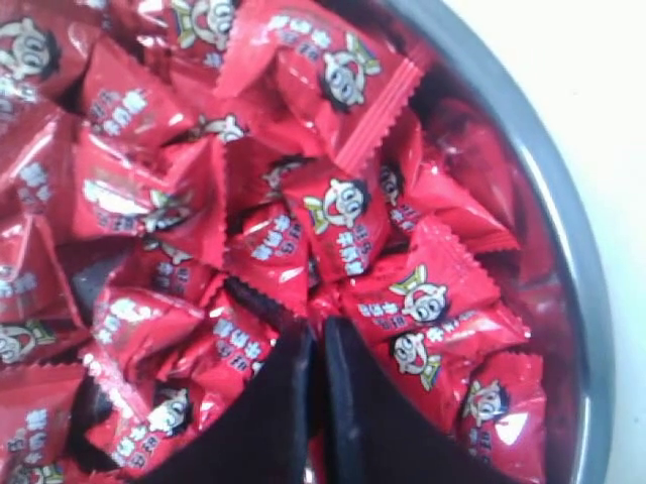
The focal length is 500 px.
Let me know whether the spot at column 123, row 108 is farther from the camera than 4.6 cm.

Yes

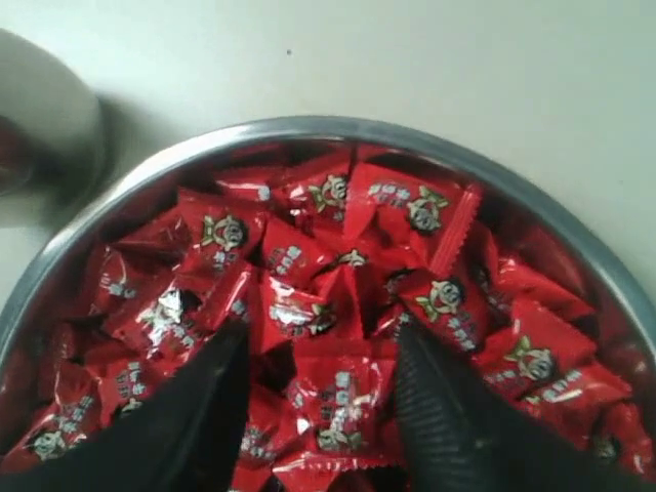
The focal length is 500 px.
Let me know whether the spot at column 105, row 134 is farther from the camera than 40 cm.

No

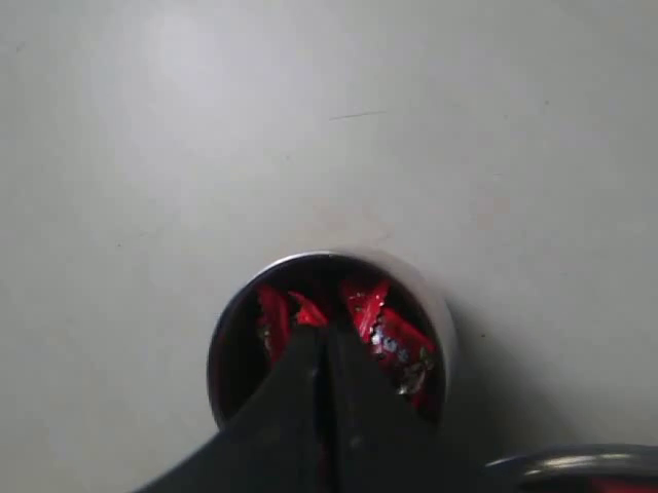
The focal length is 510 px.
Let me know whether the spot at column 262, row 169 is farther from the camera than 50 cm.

No

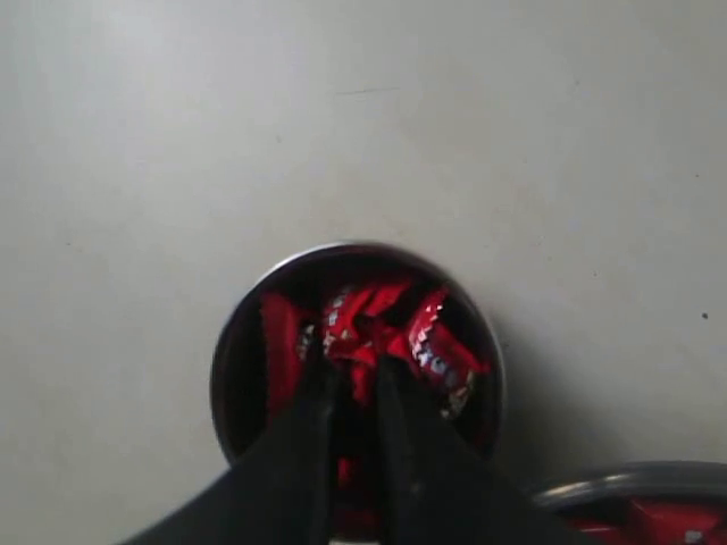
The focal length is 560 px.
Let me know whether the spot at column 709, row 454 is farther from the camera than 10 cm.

Yes

